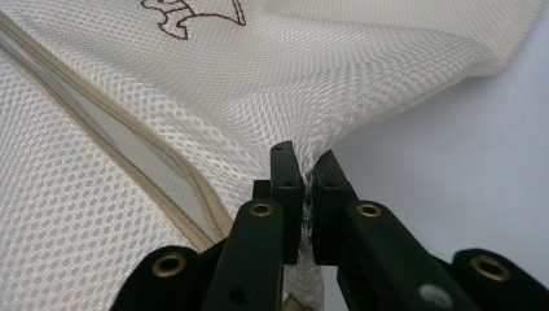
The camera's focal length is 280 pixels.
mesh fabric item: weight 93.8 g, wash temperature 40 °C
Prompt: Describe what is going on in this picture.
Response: A black gripper is pinching the edge of a white mesh fabric item that has a tan zipper, over a pale surface.

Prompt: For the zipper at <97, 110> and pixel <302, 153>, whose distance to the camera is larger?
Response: The zipper at <97, 110>

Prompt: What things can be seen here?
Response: mesh fabric bag, zipper, stitched design, black gripper

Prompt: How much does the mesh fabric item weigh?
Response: 93.8 g

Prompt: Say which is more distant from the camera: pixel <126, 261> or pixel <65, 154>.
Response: Pixel <65, 154>

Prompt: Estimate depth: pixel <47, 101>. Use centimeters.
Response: 16.3 centimeters

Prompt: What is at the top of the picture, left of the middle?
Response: It is part of a dark brown stitched outline design on white mesh fabric.

